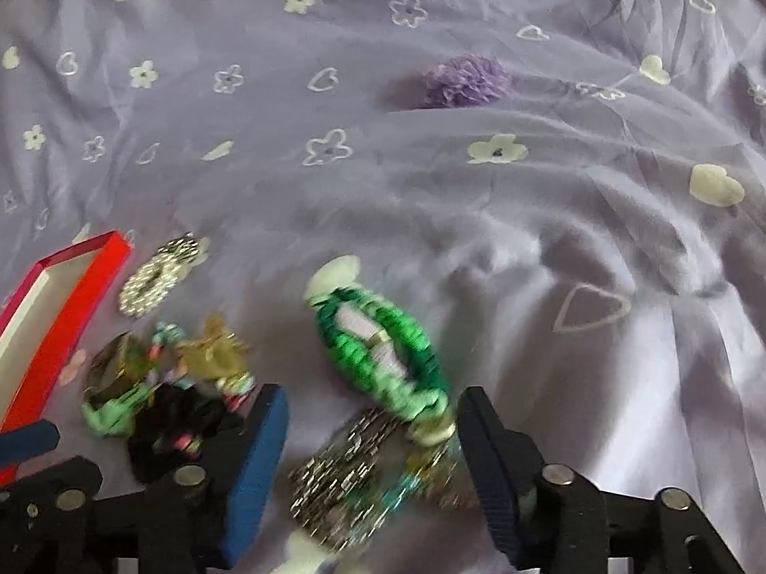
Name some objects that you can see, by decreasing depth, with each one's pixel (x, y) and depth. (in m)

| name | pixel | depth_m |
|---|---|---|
| silver beaded bracelet | [152, 281] | 0.320 |
| purple pom-pom | [464, 80] | 0.314 |
| green braided bracelet | [423, 396] | 0.159 |
| silver chain necklace | [340, 499] | 0.153 |

